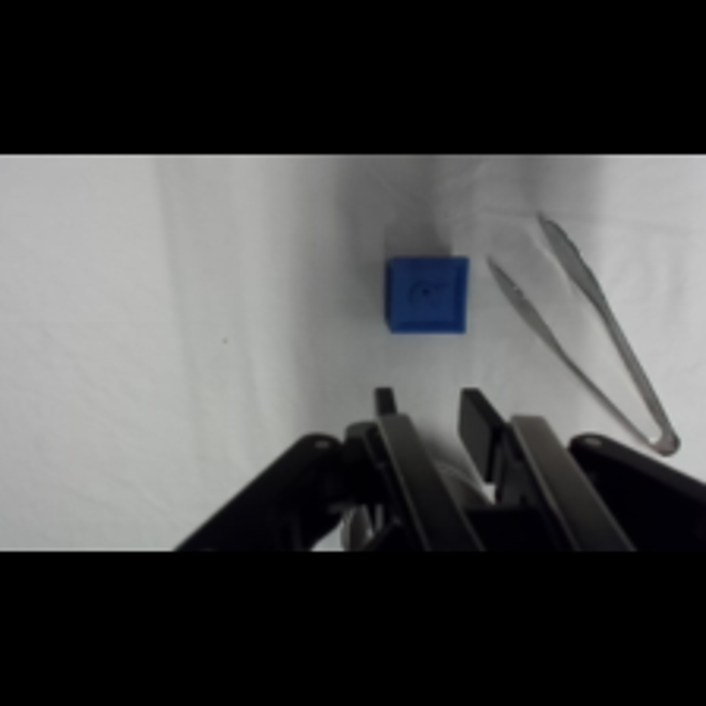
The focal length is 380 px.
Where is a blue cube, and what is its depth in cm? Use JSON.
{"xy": [427, 294], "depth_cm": 28.2}
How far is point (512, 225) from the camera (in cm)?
31.6
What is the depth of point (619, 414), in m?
0.35
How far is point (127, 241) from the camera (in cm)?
32.3
